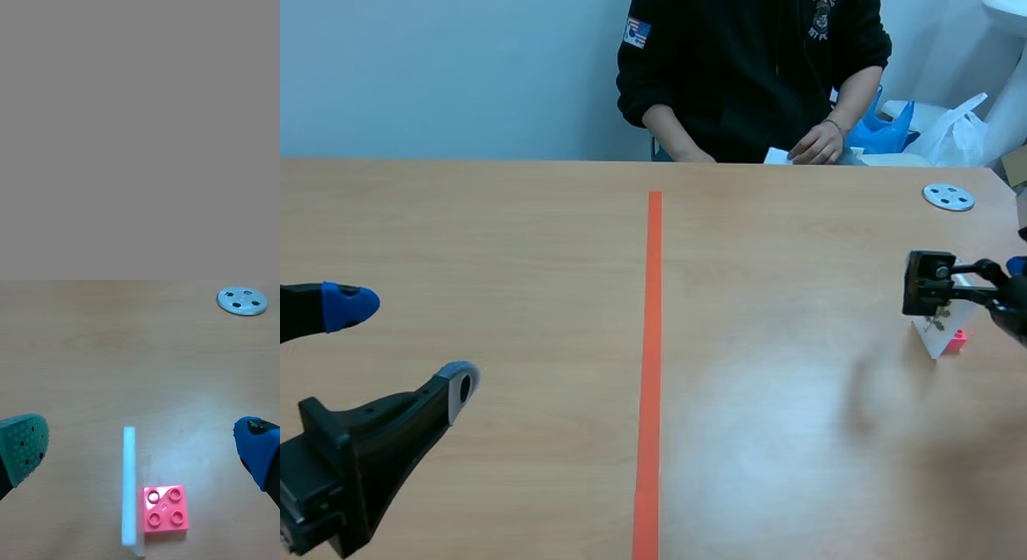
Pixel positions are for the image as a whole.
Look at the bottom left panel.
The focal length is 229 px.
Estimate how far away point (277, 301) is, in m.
0.38
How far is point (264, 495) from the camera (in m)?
0.21
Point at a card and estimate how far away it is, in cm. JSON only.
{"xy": [128, 490], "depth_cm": 9.9}
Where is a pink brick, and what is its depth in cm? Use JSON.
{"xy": [166, 509], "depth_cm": 17.4}
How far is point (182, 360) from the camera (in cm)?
29.6
